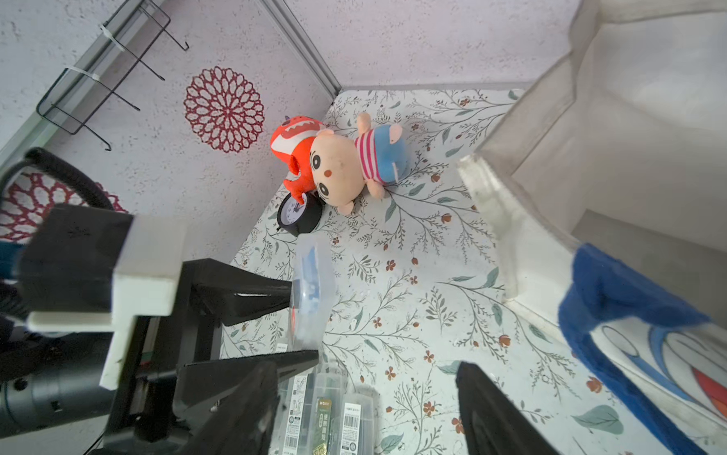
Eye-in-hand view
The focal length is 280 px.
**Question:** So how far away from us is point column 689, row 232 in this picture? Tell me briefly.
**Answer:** Looks like 9.2 inches.

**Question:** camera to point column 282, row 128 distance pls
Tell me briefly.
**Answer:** It's 23.1 inches away.

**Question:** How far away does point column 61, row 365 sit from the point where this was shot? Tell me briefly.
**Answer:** 6.1 inches from the camera.

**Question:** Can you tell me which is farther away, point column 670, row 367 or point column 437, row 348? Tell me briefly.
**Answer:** Point column 437, row 348.

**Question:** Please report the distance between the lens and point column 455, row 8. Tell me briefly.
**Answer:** Point column 455, row 8 sits about 16.5 inches away.

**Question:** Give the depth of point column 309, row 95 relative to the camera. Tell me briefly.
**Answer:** The depth is 29.8 inches.

